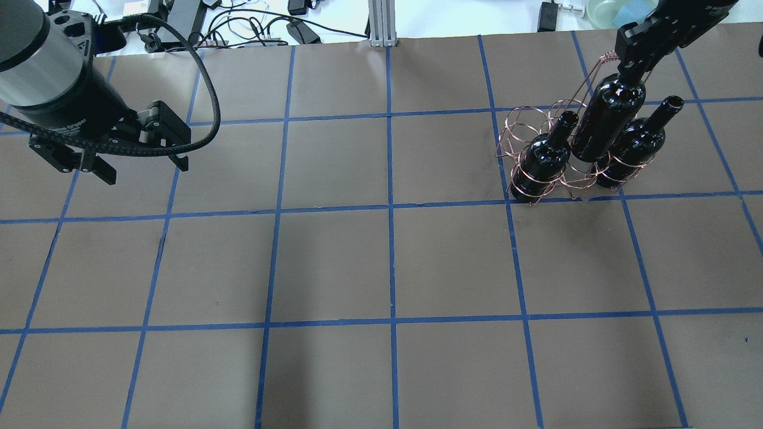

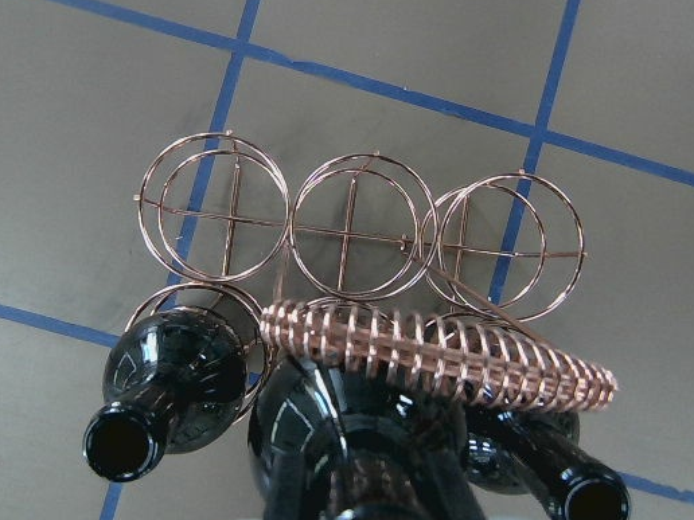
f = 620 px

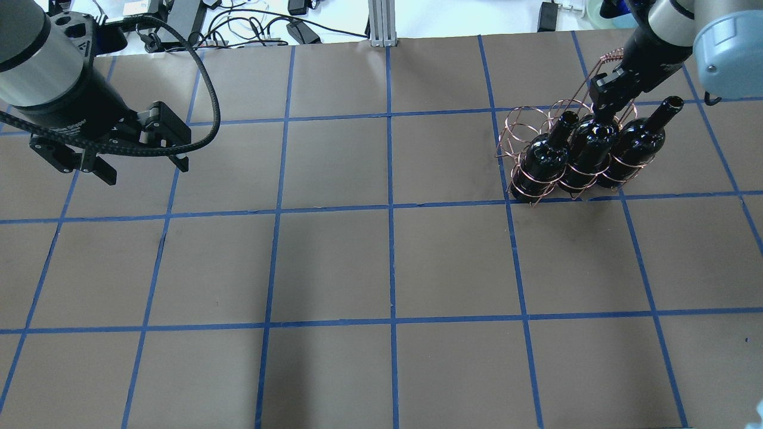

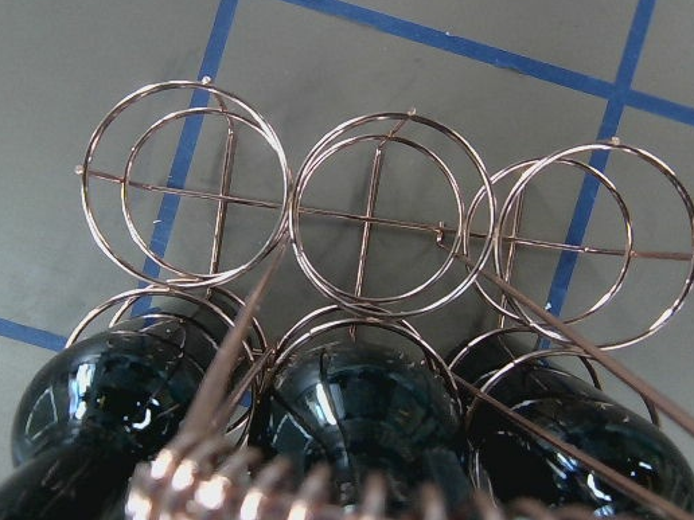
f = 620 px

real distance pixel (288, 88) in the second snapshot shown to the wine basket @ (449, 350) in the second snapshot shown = 35.5 centimeters
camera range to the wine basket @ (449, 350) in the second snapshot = 15.7 centimeters
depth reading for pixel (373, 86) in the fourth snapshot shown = 37.0 centimeters
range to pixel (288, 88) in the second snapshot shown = 46.9 centimeters
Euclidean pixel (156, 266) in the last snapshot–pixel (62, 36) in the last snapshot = 14.7 centimeters
